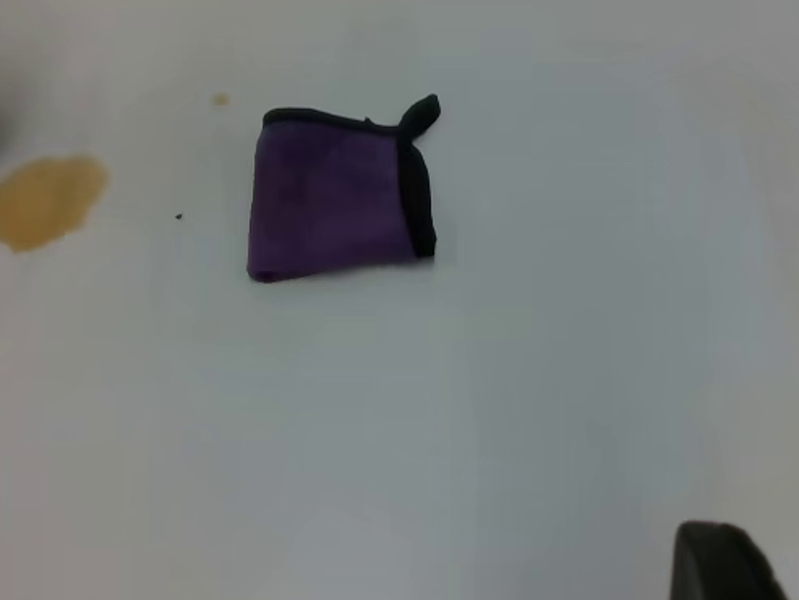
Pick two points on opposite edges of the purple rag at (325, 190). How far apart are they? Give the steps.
Real span: about 10.3 cm
Edges: (253, 197), (428, 181)
Span in pixels = sqrt((428 - 253)^2 + (197 - 181)^2) = 176 px
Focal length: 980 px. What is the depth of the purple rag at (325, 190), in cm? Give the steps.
Distance = focal length * real span / span in pixels = 980 * 10.3 / 176 = 57.4 cm
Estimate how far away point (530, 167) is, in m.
0.604
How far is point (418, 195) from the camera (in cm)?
57.9
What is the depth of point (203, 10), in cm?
67.4
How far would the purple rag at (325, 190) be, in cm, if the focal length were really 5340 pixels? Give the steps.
Distance = focal length * real span / span in pixels = 5340 * 10.3 / 176 = 312.5 cm
